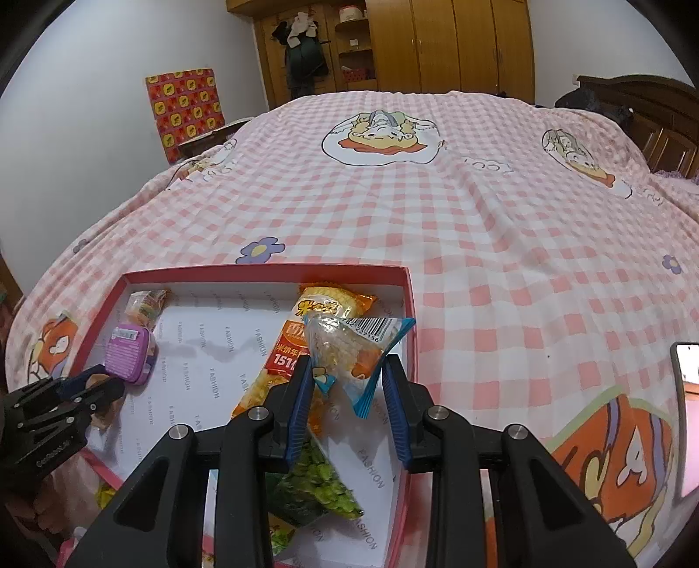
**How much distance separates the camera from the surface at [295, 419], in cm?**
7.6 centimetres.

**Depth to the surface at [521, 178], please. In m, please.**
0.358 metres.

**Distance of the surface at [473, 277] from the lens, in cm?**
18.9 centimetres.

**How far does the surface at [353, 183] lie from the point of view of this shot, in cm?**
36.8 centimetres.

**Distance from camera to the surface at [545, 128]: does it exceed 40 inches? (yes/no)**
No.

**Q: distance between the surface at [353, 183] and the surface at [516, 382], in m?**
0.333 metres.

